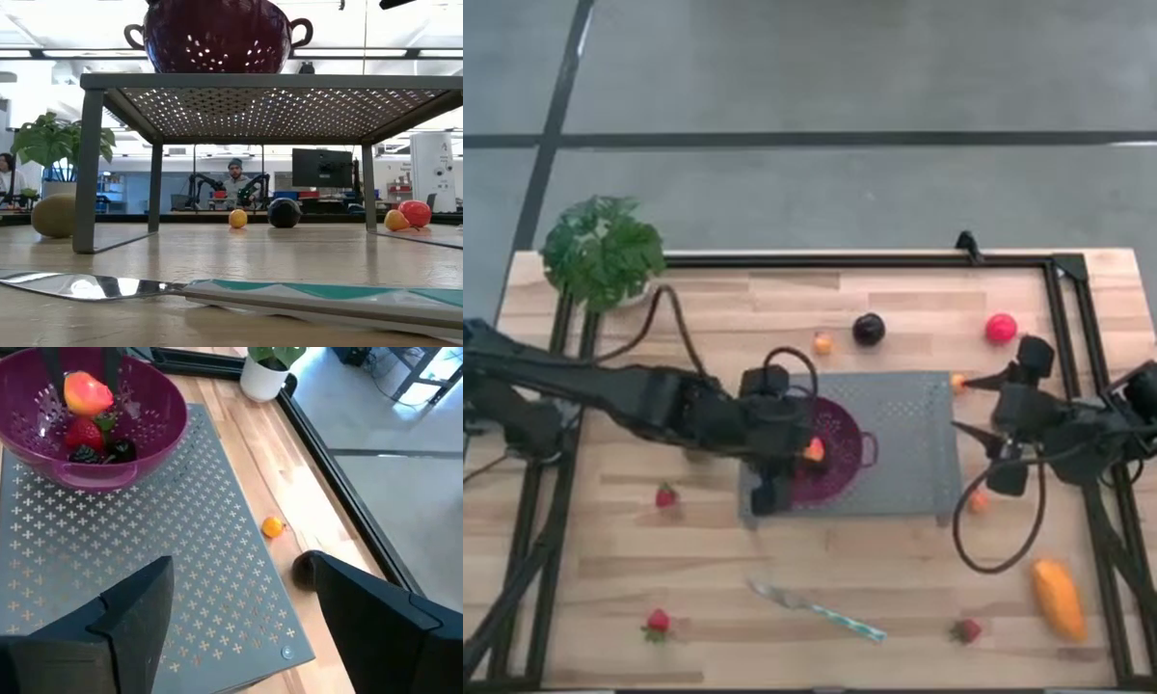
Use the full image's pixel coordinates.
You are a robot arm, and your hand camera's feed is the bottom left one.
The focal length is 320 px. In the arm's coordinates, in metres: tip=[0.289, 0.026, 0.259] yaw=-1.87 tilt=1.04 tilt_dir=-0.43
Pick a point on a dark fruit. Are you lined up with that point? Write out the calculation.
Dark fruit: pixel (116, 447)
Where the gripper would land, going straight down: (193, 668)
Offset right in the picture ≈ -0.085 m
Offset up in the picture ≈ 0.171 m
Picture right, in the arm's axes = (cos(yaw), sin(yaw)) = (cos(-1.87), sin(-1.87)) = (-0.295, -0.956)
Picture up, in the arm's axes = (-sin(yaw), cos(yaw)) = (0.956, -0.295)
Move = offset right × picture right + offset up × picture up = -0.085 × (-0.295, -0.956) + 0.171 × (0.956, -0.295) = (0.189, 0.031) m
Target = tip + move = (0.289, 0.026) + (0.189, 0.031) = (0.478, 0.057) m
Length of the move = √(0.189² + 0.031²) = 0.192 m
Lined up (within 0.02 m)? 0.192 ≥ 0.02, so no
